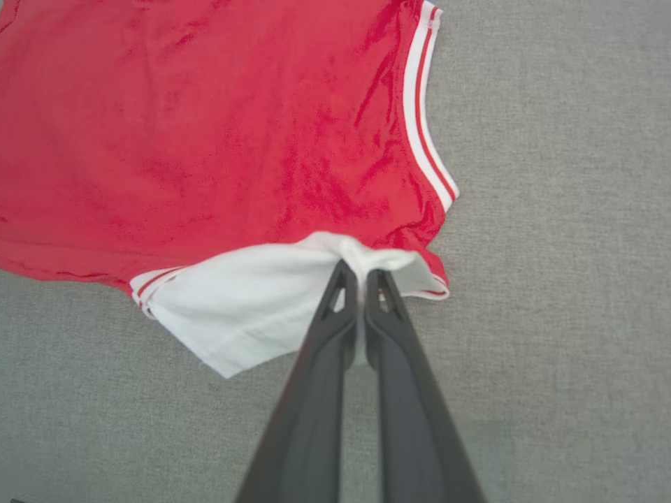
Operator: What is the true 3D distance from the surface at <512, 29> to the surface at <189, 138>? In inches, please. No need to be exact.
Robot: 10
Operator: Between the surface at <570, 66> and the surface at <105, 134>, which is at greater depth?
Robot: surface at <105, 134>
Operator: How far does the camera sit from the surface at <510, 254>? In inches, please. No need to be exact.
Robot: 8
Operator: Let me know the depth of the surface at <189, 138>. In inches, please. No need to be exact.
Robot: 10
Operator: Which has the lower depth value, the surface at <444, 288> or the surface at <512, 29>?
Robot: surface at <444, 288>
